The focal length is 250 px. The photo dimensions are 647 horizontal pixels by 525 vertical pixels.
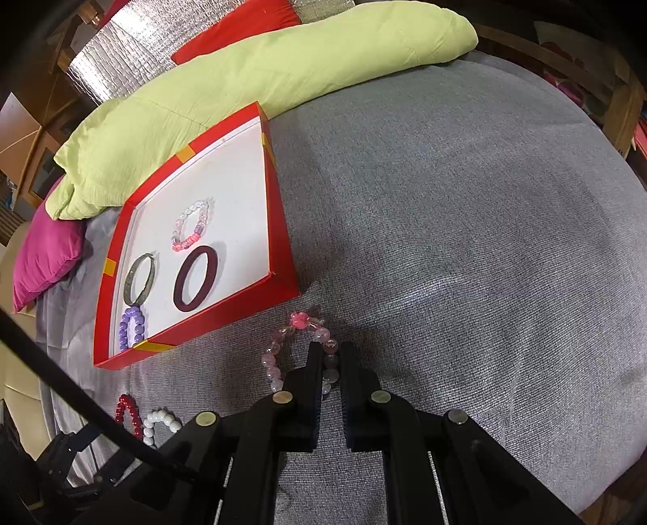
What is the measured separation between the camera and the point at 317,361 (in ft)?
0.329

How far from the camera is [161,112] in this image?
23.0 cm

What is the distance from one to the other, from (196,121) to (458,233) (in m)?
0.350

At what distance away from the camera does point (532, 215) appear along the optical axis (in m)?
0.117

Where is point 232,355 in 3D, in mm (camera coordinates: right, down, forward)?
(-62, 45, 147)

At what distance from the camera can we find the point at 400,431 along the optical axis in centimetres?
5.8

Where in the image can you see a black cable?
(81, 404)

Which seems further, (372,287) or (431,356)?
(372,287)

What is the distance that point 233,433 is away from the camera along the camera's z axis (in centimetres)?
6.1

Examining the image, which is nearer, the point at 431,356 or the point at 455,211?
the point at 431,356

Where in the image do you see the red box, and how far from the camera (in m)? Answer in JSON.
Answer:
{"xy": [202, 319], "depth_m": 0.139}

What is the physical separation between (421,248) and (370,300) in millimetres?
42

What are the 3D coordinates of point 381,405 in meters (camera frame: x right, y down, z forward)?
(0.017, 0.038, 0.070)

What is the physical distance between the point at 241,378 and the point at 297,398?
0.079m

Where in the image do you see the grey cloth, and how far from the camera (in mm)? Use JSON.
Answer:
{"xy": [465, 202], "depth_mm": 136}

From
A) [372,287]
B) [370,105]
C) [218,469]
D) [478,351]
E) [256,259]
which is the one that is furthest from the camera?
[370,105]

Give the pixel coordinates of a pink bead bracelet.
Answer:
(299,321)

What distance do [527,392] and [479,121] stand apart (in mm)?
223

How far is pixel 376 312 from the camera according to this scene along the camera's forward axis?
0.128 meters

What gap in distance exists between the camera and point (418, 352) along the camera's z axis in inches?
4.47

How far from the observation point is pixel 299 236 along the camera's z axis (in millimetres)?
164
